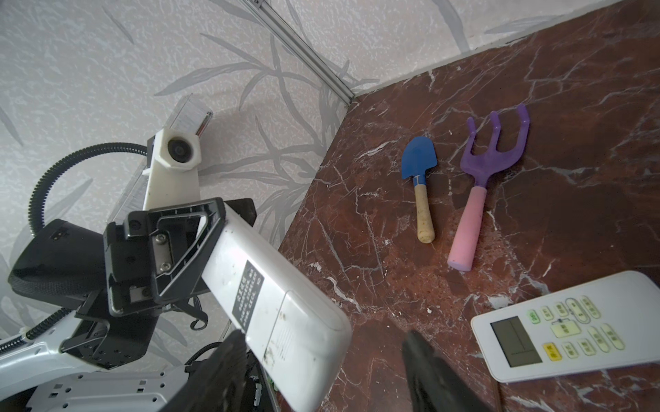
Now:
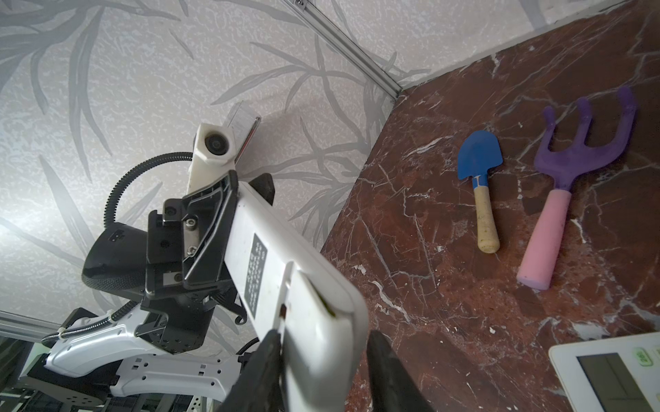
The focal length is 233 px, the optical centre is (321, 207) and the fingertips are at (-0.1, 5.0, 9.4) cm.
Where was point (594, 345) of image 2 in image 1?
[502, 312]
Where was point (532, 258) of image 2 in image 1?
[459, 245]
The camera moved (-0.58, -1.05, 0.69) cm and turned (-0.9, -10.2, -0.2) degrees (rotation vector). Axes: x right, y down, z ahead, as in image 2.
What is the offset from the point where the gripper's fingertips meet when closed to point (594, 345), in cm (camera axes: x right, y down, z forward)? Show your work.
Match in image 1: (502, 312)
Lens distortion: small, but non-square pixels can throw off triangulation
Depth by eye ≈ 18.8 cm
Right of the camera ≈ 22.1 cm
Down from the camera ≈ 10.4 cm
From the fingertips = (right, down, depth) − fingertips = (22.1, 10.4, 18.8) − (-0.1, 5.0, 9.4) = (22.2, 5.4, 9.4) cm
Would closing now pinch that exact spot? no
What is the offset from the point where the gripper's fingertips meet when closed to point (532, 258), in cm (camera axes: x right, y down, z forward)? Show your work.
Match in image 1: (459, 245)
Lens distortion: small
With the camera's turn undone = (459, 245) rotated by (0.9, 10.2, 0.2) degrees = (522, 247)
Shift in y = 247 − 258 = -11 px
Pixels from centre = 247 − 207 = 40 px
Depth = (focal length × move down − pixels from centre × move ahead) ÷ shift = (233 × (-1.05) − 40 × 0.69) ÷ (-11) = (-244.65 − 27.6) ÷ (-11) = -272.25 ÷ (-11) = 24.8 cm
Right of the camera ≈ 22.6 cm
Down from the camera ≈ 5.0 cm
From the fingertips = (right, down, depth) − fingertips = (22.6, 5.0, 24.8) − (-0.1, 5.0, 9.4) = (22.7, 0.0, 15.4) cm
Would closing now pinch that exact spot? no
